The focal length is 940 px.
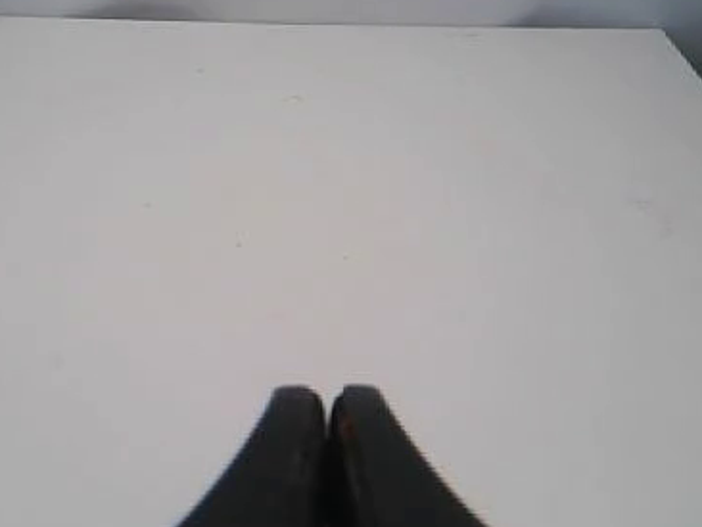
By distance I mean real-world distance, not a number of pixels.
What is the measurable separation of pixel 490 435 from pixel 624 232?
0.180 meters

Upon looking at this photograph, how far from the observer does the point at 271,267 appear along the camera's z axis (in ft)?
1.538

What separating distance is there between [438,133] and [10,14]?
362 millimetres

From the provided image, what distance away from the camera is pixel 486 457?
378 millimetres

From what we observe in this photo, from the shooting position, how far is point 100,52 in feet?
2.193

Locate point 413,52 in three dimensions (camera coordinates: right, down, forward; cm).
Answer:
(4.6, -15.7, 70.1)

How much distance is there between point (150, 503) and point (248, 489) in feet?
0.899

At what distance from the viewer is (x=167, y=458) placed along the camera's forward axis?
14.38 inches

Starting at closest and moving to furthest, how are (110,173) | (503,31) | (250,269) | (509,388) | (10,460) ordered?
(10,460) → (509,388) → (250,269) → (110,173) → (503,31)

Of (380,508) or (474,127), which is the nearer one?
(380,508)

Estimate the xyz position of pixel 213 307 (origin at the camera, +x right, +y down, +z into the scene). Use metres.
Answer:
(-0.064, 0.021, 0.441)

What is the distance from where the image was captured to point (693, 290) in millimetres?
478

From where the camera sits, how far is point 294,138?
58.1 cm

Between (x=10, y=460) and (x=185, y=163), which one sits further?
(x=185, y=163)

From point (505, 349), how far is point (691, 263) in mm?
130

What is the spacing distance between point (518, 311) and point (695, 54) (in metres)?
0.428

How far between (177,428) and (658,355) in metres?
0.217

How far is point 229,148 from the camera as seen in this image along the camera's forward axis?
0.565 meters

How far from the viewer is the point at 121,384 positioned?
0.396 m

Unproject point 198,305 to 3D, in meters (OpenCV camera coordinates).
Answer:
(-0.072, 0.020, 0.441)

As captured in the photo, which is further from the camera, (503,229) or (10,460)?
(503,229)

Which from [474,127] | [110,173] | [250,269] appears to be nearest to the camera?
[250,269]

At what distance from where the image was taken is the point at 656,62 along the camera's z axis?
709 millimetres
